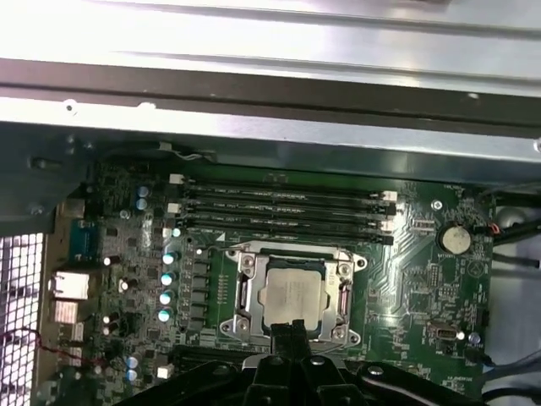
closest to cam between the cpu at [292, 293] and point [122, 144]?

Going with point [122, 144].

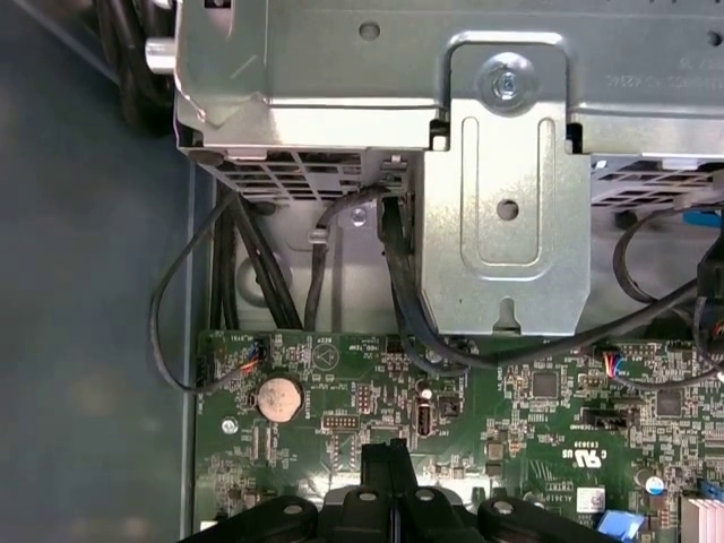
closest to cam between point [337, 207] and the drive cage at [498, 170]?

Going with the drive cage at [498, 170].

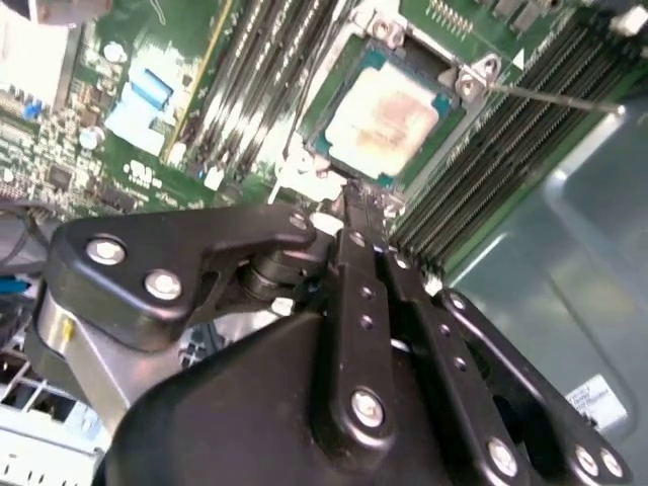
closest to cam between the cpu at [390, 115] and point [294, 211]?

Going with point [294, 211].

